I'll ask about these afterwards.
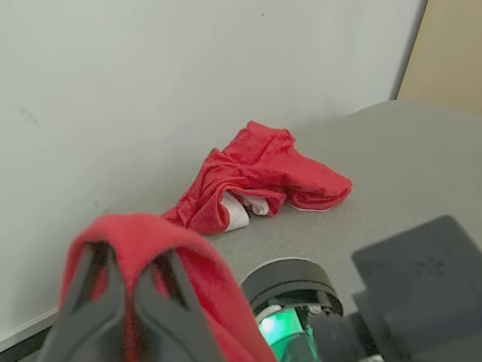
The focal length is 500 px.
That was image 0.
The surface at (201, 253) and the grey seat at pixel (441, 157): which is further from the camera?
the grey seat at pixel (441, 157)
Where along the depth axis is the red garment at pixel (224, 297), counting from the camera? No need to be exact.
about 5 inches
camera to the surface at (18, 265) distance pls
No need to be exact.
about 29 inches
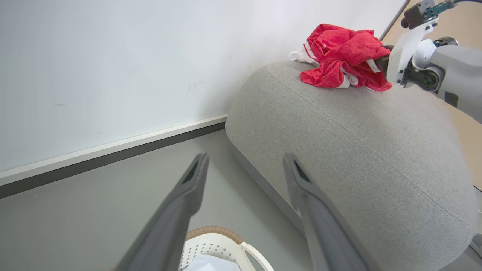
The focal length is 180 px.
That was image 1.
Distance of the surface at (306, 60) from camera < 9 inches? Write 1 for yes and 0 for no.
0
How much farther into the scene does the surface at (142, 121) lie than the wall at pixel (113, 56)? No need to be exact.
about 6 inches
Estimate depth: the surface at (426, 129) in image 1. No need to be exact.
about 16 inches
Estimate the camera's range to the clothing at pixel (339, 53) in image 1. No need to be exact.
about 15 inches
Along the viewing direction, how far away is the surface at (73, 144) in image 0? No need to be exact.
about 29 inches
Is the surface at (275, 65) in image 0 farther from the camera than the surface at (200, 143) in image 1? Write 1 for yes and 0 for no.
1
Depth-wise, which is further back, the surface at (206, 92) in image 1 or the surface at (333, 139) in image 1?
the surface at (206, 92) in image 1
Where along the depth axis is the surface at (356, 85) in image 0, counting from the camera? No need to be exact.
about 61 inches
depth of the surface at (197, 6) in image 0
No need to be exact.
about 34 inches
